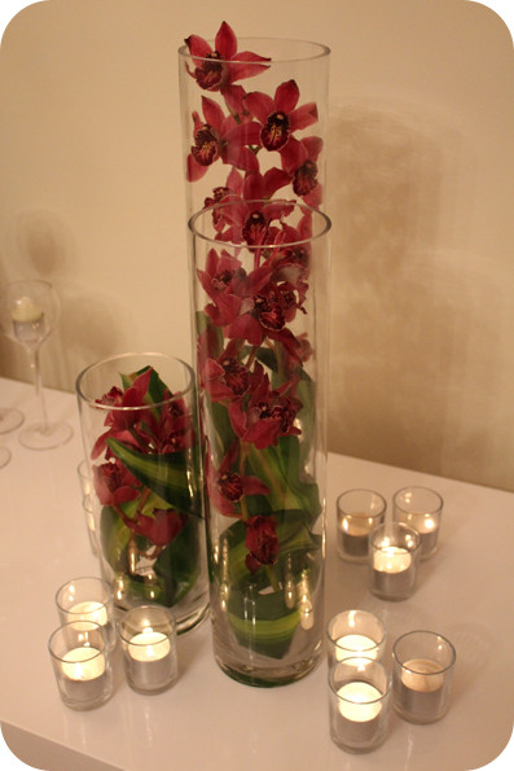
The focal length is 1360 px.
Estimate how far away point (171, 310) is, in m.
1.379
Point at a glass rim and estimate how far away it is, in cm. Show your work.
Pixel: (264, 40)
Edges: (179, 52), (329, 49)
Size in pixels = √((329 − 179)² + (52 − 49)²) = 150 px
Physical size ≈ 11.3 cm
Depth = focal length × physical size ÷ size in pixels = 1360 × 11.3 ÷ 150 = 102.5 cm
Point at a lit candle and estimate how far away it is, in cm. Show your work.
Pixel: (149, 661)
Edges: (148, 627), (152, 691)
Size in pixels = √((152 − 148)² + (691 − 627)²) = 64 px
Physical size ≈ 4.8 cm
Depth = focal length × physical size ÷ size in pixels = 1360 × 4.8 ÷ 64 = 102.0 cm
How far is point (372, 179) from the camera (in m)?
1.195
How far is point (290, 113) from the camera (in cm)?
97.3
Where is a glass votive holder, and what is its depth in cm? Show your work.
Pixel: (359, 704)
Edges: (359, 658), (359, 752)
Size in pixels = 752 − 658 = 94 px
Physical size ≈ 6.7 cm
Depth = focal length × physical size ÷ size in pixels = 1360 × 6.7 ÷ 94 = 96.9 cm
